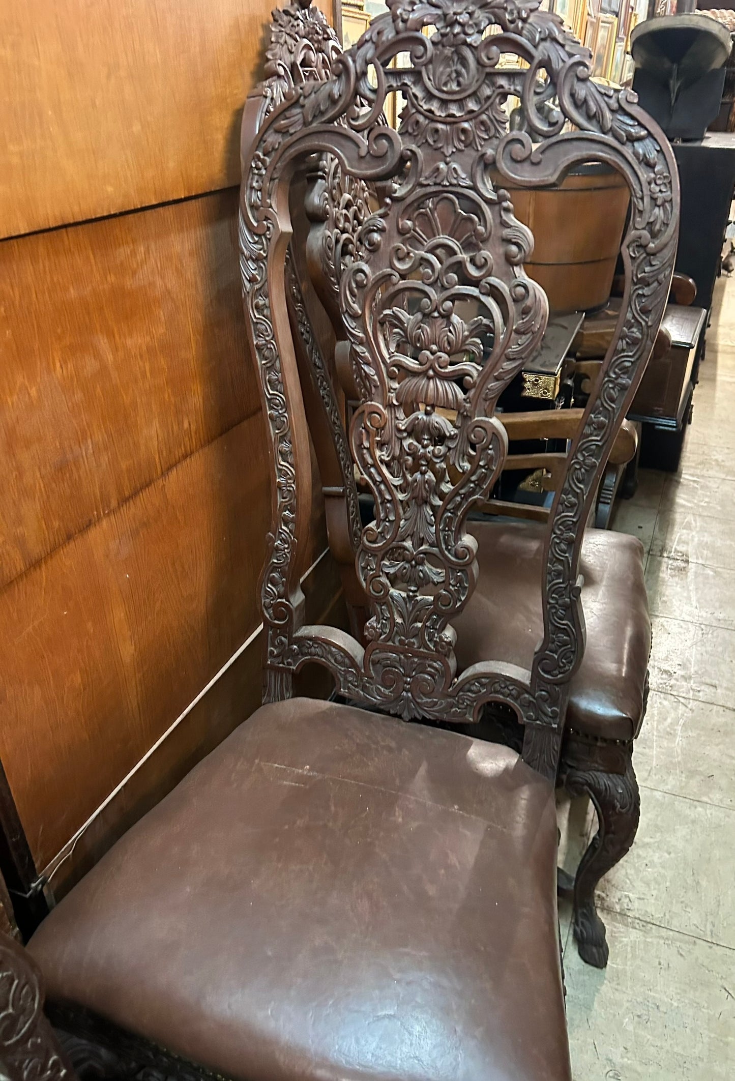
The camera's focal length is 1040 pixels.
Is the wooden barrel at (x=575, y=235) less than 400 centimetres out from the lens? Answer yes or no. yes
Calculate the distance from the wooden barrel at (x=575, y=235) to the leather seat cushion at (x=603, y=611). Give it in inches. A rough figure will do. I'd say 45 inches.
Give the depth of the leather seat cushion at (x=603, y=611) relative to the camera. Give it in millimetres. Close to 1938 millimetres.
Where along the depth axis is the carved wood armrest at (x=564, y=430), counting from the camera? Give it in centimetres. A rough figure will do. Roughly 226 centimetres from the viewpoint.
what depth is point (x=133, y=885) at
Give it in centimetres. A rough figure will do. About 150 centimetres.
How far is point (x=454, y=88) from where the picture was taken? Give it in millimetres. Around 1477 millimetres.
